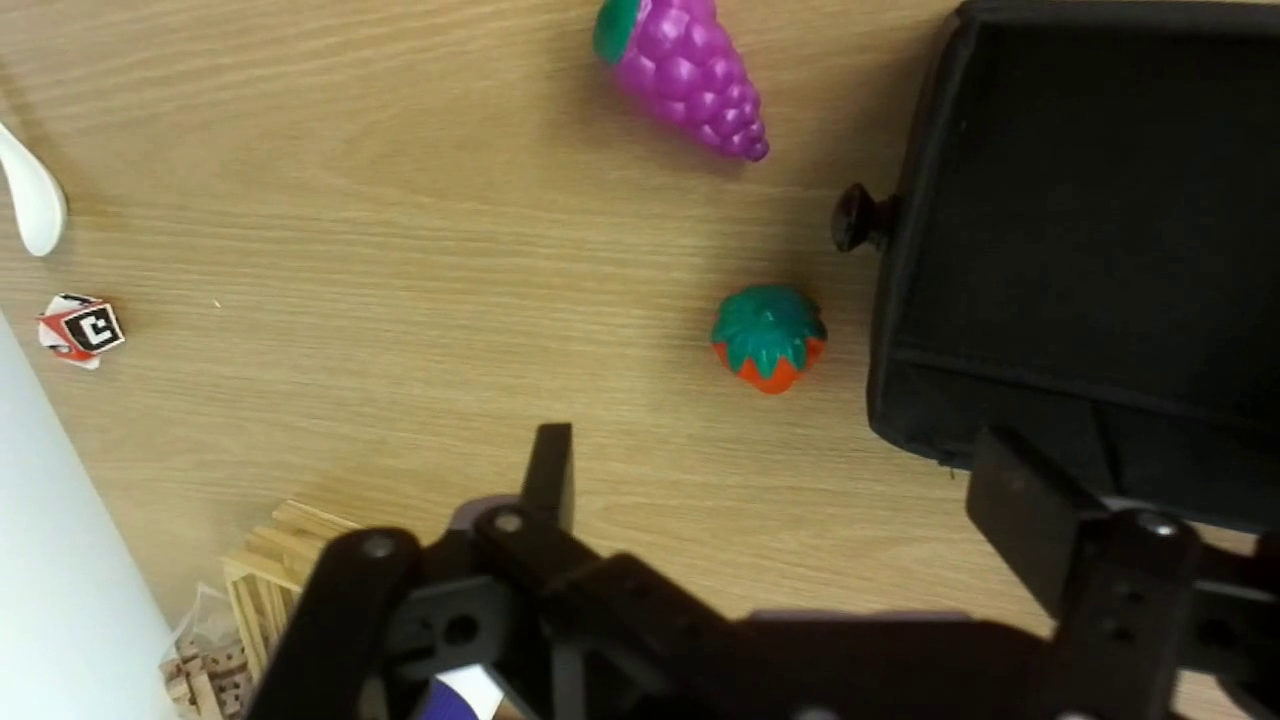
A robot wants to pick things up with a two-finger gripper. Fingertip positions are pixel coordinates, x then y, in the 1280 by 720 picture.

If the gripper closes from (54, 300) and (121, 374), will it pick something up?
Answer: Yes

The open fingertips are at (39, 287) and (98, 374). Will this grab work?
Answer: No

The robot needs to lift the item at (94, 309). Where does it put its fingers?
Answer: [[62, 276], [124, 364]]

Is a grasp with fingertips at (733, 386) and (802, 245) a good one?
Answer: Yes

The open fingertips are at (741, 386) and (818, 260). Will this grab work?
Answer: Yes

